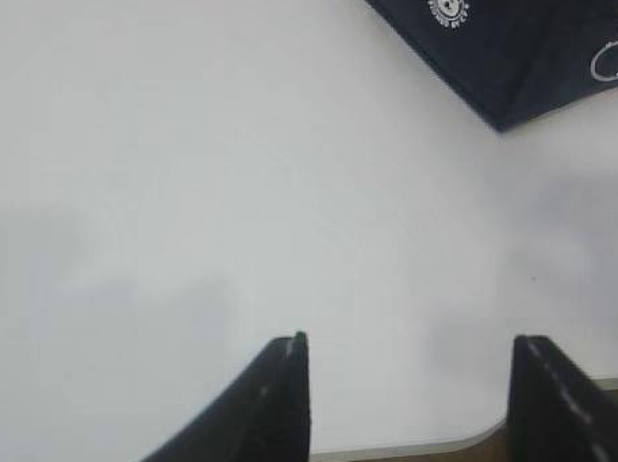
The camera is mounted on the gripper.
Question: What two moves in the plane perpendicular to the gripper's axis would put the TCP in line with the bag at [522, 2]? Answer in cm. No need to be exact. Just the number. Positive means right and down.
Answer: 6, -5

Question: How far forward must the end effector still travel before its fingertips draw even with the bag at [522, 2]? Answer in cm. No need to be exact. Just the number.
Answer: 27

